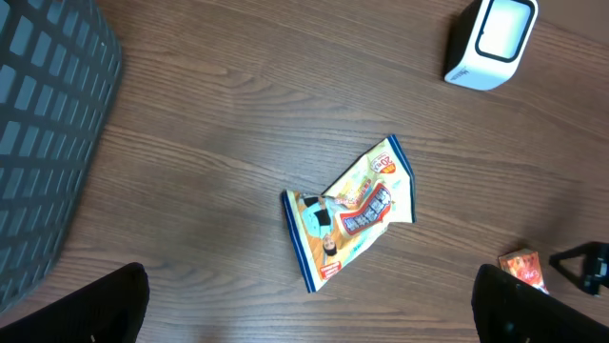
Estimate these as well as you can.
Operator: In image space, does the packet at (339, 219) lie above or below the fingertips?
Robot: above
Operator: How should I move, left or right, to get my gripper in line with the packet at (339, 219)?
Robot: right
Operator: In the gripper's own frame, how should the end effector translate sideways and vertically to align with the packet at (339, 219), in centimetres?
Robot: right 4.5 cm; down 16.8 cm
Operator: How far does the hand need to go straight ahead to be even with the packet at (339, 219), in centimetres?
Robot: about 27.5 cm
